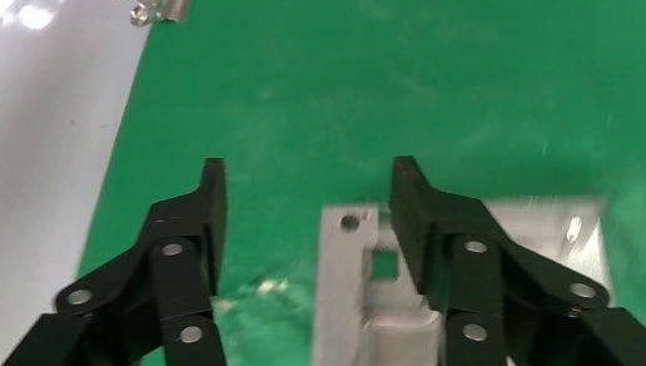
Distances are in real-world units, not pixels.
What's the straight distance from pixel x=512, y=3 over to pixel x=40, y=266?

14.6 inches.

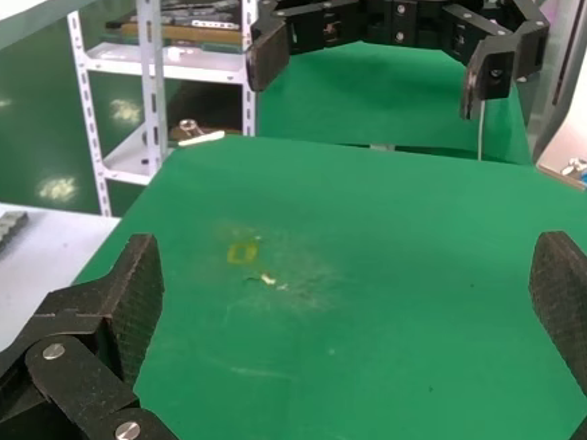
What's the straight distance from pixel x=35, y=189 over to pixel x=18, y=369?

94.0 inches.

